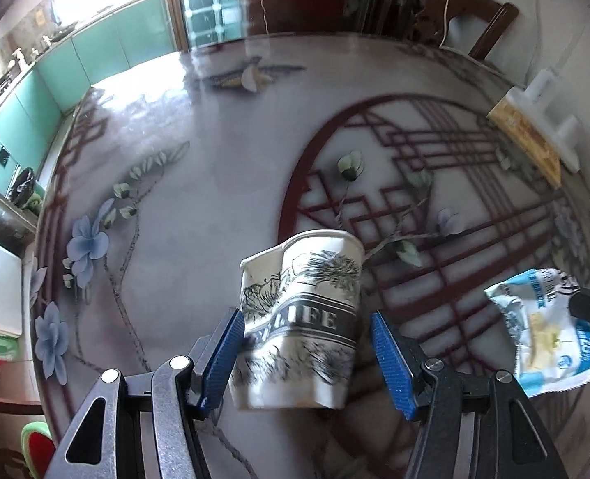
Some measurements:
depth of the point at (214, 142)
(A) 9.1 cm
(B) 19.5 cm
B
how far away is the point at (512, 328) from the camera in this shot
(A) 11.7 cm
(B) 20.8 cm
A
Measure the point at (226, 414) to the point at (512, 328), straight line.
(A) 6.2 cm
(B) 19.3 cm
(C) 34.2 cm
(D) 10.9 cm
B
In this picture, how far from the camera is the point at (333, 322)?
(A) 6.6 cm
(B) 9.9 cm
B
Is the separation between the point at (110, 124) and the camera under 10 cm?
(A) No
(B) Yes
A
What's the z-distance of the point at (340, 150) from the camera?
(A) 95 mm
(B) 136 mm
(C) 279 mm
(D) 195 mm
D
